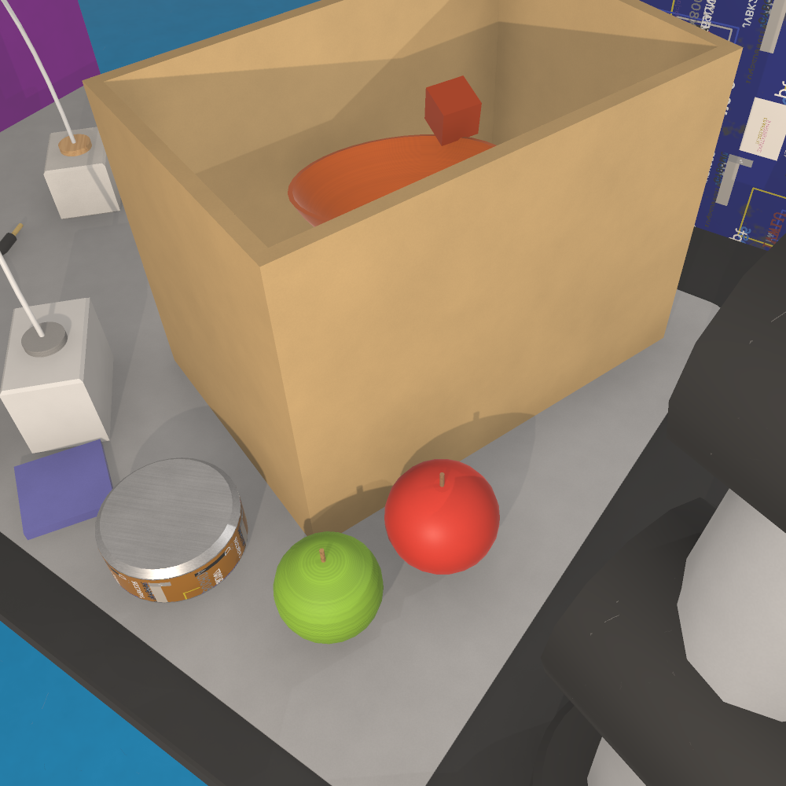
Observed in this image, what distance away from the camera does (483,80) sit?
2.070 feet

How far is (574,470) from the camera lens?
1.804ft

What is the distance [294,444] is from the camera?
44.5cm

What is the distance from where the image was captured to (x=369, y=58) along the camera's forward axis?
0.559m

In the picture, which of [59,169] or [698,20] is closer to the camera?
[59,169]

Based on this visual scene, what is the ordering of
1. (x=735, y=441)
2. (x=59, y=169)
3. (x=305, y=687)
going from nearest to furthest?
(x=735, y=441) < (x=305, y=687) < (x=59, y=169)

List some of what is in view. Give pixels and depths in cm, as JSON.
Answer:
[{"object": "can", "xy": [172, 530], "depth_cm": 49.0}, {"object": "block", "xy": [452, 110], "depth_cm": 53.9}]

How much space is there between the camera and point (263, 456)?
523mm

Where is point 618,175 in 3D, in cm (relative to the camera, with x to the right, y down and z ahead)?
(12.4, -11.9, 46.7)

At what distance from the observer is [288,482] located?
500mm

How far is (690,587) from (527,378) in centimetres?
28.7

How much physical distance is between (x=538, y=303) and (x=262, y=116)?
21.1cm

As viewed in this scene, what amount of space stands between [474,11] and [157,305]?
0.297 meters

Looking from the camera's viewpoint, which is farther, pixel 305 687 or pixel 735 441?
pixel 305 687

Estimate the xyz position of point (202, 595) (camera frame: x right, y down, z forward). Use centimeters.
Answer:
(-11.2, 11.9, 50.0)

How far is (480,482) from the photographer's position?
0.481 m

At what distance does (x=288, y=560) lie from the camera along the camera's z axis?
0.456 metres

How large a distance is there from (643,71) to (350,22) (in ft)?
0.600
